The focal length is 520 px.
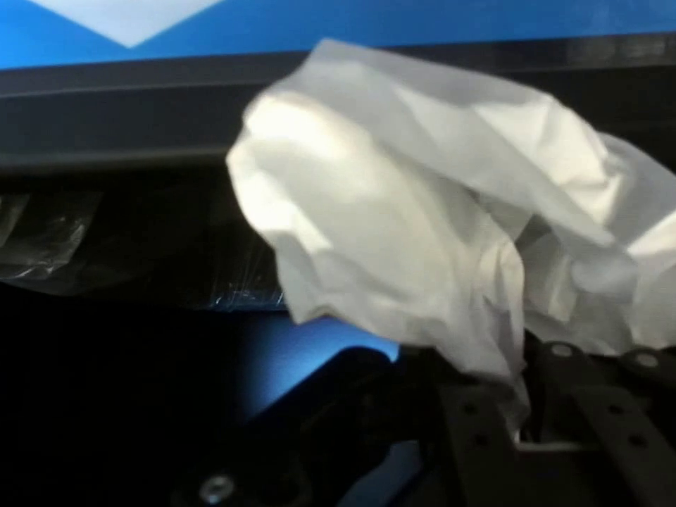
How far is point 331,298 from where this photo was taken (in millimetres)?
124

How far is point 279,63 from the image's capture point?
12.4 cm

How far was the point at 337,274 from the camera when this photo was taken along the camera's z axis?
0.401 feet

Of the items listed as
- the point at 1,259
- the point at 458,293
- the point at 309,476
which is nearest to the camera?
the point at 309,476

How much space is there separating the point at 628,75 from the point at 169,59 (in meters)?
0.107

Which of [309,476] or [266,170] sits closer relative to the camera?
[309,476]

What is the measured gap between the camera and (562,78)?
4.45 inches

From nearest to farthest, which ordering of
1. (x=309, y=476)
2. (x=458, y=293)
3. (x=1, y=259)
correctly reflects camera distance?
(x=309, y=476) → (x=458, y=293) → (x=1, y=259)

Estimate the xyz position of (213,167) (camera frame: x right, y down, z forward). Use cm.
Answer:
(-3.0, -2.1, 12.8)

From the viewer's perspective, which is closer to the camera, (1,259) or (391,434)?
(391,434)

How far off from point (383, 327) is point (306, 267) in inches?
0.91

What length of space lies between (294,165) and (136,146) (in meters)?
0.038

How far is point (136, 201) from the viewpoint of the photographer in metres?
0.365

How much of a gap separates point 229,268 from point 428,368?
40.7cm

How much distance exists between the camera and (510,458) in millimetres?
81

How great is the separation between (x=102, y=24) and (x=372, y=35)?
6.7 centimetres

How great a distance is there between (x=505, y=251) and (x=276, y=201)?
0.188 feet

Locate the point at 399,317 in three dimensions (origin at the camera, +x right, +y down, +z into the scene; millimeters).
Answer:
(15, 15, 122)

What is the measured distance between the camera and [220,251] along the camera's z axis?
1.645 ft

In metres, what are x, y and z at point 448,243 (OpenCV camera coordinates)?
(0.027, -0.002, 0.122)

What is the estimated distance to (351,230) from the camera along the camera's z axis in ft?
0.397

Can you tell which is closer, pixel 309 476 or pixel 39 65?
pixel 309 476

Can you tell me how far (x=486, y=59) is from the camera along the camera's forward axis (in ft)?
0.382
